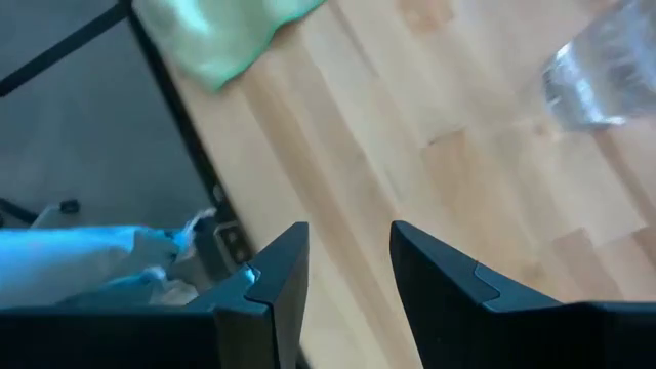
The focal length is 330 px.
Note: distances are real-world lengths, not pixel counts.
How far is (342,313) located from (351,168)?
5.47 inches

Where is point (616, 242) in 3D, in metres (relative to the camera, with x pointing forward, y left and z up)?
(0.277, -0.242, -0.050)

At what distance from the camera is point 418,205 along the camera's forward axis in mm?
307

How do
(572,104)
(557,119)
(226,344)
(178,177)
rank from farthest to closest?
(178,177)
(557,119)
(572,104)
(226,344)

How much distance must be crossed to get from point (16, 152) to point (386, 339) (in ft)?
6.05

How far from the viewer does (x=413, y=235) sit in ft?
0.31

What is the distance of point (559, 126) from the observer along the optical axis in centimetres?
28.5

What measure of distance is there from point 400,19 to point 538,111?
0.489ft

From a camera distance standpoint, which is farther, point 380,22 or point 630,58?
point 380,22

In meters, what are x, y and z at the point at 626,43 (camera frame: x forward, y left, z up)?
(0.183, -0.165, 0.077)

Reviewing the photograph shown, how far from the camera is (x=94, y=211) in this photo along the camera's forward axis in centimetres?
134.9

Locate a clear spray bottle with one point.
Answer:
[605,62]

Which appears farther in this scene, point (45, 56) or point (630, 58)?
point (45, 56)

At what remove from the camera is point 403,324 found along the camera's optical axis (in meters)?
0.31

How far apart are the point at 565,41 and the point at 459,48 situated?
0.285 feet

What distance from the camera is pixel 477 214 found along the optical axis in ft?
0.98

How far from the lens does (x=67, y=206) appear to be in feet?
4.38

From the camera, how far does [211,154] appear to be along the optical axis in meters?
0.35
